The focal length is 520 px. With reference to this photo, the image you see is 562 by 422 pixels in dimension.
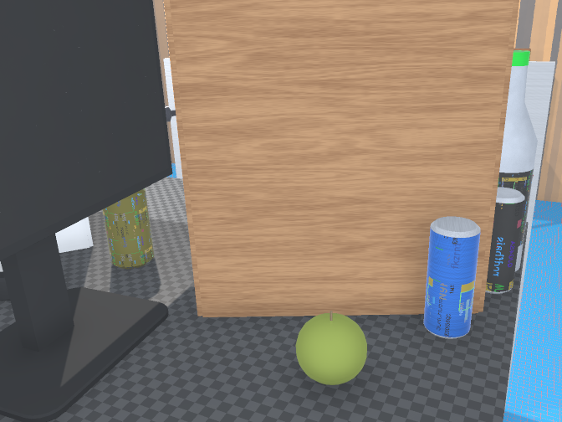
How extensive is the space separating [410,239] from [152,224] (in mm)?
522

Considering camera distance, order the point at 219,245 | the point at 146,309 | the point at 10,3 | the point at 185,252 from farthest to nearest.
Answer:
1. the point at 185,252
2. the point at 146,309
3. the point at 219,245
4. the point at 10,3

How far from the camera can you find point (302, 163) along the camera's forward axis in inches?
23.11

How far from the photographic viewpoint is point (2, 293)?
0.714 m

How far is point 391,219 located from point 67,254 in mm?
542

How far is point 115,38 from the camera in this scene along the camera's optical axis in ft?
2.098

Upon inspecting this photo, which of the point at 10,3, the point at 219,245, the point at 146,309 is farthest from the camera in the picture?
the point at 146,309

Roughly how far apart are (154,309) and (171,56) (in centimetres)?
31.2

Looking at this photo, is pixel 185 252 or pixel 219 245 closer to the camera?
pixel 219 245

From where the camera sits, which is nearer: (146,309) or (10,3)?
(10,3)

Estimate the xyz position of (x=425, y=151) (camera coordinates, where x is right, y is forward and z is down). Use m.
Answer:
(0.160, 0.576, -0.066)

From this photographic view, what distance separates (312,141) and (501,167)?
279mm

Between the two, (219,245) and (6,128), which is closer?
(6,128)

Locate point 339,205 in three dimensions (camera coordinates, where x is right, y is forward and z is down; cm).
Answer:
(6.8, 60.3, -0.6)

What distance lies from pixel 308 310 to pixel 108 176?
0.299 metres

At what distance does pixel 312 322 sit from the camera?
0.529 m

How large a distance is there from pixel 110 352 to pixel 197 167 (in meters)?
0.228

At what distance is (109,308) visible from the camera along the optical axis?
674 mm

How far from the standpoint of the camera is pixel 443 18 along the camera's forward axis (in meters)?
0.527

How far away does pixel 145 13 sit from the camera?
0.687m

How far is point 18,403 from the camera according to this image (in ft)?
1.683

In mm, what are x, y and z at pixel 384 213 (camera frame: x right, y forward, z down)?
(120, 604, 2)

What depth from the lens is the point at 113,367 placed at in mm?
575
